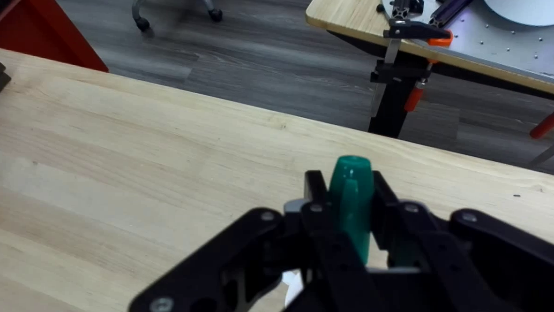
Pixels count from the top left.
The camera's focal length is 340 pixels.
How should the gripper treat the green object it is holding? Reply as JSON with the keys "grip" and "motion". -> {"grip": "firm enough to stop it slipping, without crushing it", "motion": "lift it clear of the tabletop before moving it sideways"}
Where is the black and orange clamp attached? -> It is clamped onto the edge of the table at the upper right.
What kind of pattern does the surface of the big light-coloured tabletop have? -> It has a pale wood grain with streaks running along its boards.
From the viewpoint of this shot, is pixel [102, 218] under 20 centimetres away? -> no
